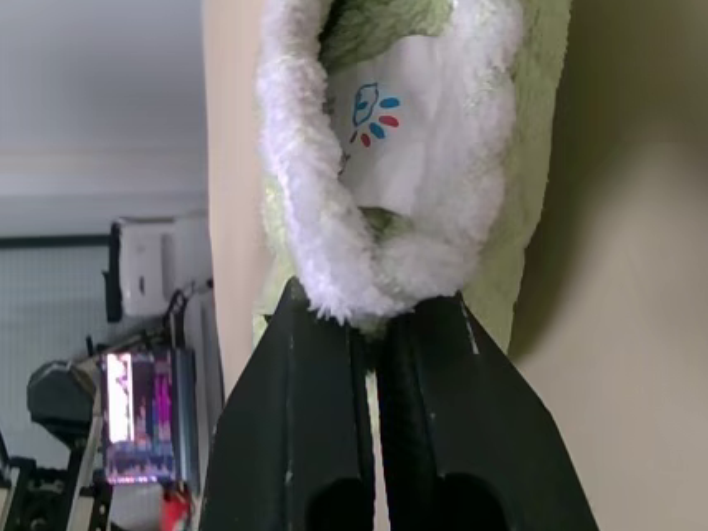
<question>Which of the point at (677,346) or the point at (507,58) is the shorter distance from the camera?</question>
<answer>The point at (507,58)</answer>
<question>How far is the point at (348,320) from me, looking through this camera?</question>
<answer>0.072 m</answer>
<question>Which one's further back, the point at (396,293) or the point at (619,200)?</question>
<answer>The point at (619,200)</answer>
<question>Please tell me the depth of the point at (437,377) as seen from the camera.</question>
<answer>0.068 m</answer>
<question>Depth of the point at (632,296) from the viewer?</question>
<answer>0.126 m</answer>
